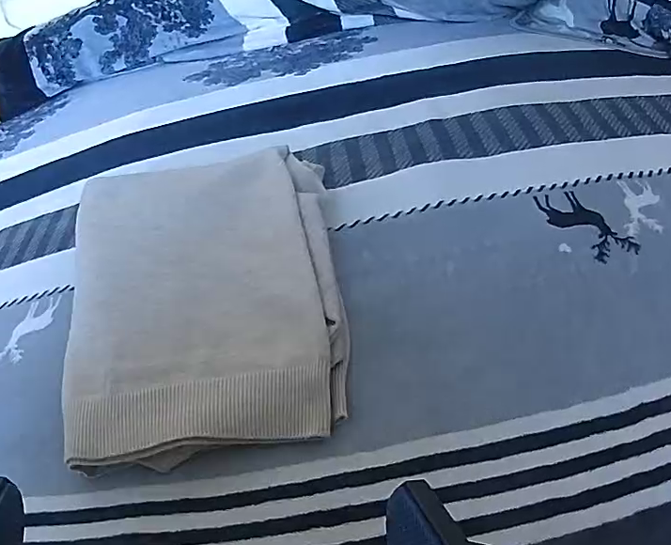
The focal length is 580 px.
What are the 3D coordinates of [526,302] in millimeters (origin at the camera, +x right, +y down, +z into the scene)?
(154, 21, 446)

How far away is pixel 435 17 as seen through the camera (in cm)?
91.4

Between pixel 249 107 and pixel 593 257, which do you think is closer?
pixel 593 257

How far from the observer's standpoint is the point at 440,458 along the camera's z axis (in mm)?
360

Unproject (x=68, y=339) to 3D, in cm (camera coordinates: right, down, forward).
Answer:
(-22.1, 5.4, 44.2)

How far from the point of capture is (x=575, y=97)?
26.87 inches

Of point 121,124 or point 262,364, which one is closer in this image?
point 262,364

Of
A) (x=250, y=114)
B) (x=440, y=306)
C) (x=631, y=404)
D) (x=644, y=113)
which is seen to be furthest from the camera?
(x=250, y=114)

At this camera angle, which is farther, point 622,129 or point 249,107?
point 249,107

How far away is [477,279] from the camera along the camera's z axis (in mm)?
472

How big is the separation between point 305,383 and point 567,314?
0.212 m

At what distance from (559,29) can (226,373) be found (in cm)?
80.0

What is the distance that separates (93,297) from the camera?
0.458 meters

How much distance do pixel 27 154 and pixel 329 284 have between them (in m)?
0.682

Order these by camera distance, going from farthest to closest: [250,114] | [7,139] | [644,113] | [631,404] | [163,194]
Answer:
[7,139] > [250,114] > [644,113] > [163,194] > [631,404]

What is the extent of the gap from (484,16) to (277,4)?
369 mm

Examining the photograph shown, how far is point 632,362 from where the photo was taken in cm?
38.8

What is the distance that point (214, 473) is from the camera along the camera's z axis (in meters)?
0.373

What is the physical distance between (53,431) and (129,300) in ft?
0.415

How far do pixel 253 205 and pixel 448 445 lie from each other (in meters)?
0.274

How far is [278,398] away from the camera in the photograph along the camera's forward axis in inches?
15.35

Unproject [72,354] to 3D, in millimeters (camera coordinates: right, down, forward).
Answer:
(-209, 65, 426)

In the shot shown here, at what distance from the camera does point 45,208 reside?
0.693 m
